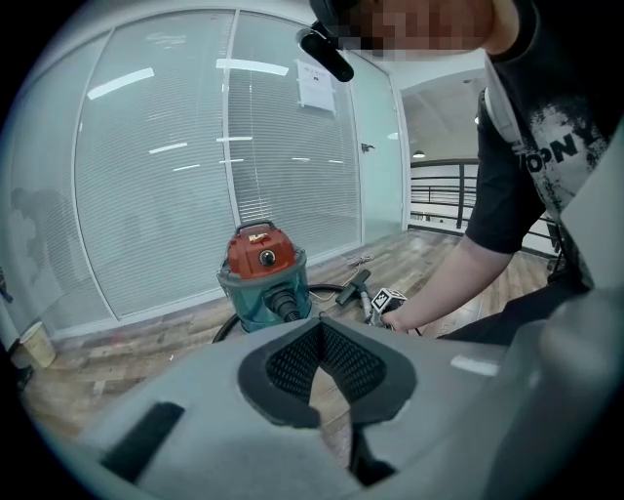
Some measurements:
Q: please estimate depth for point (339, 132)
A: 1.098 m
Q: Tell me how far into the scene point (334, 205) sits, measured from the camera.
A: 1.259 m
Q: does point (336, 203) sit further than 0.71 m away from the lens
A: yes
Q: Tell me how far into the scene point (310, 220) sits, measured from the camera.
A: 1.158 m
